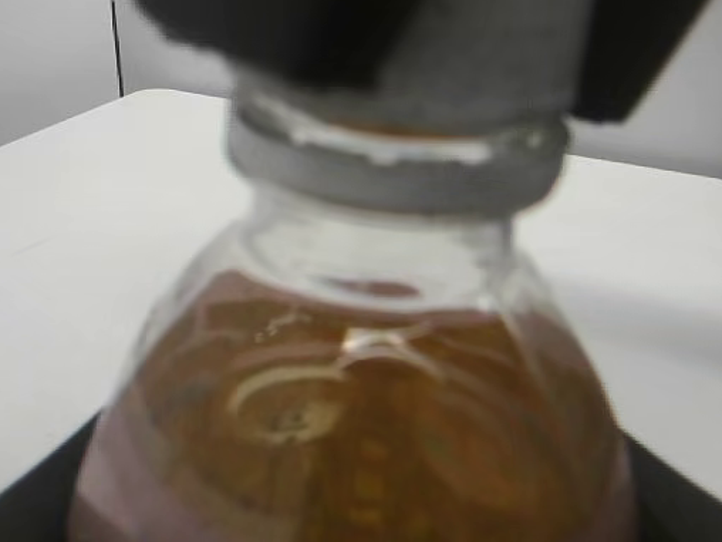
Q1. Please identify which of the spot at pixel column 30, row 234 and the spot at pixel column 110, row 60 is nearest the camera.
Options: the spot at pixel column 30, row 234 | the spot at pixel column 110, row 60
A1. the spot at pixel column 30, row 234

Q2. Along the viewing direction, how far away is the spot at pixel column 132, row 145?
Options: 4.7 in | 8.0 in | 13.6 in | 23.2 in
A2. 23.2 in

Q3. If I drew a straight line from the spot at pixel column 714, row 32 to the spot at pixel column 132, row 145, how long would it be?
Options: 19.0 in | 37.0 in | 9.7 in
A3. 19.0 in

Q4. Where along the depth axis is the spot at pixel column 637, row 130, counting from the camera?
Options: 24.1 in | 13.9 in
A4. 24.1 in

